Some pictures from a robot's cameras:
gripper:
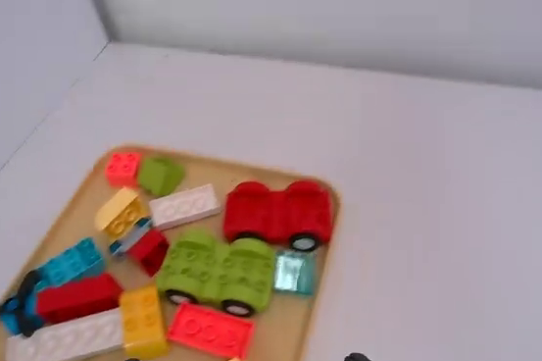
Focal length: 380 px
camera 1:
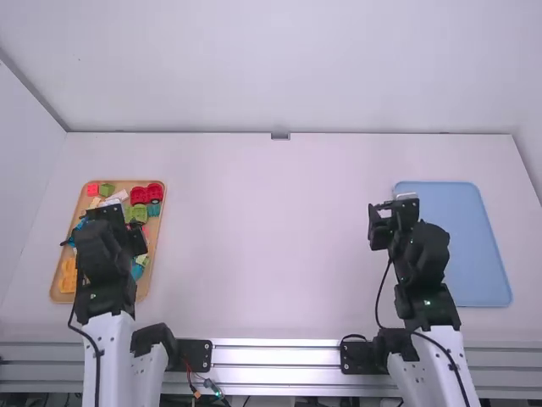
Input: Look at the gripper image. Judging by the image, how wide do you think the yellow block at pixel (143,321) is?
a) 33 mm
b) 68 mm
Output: a
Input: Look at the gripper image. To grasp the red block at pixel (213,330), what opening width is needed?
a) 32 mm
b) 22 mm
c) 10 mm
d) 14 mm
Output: a
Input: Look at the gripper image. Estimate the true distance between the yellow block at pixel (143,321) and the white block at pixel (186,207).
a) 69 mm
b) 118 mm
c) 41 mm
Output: b
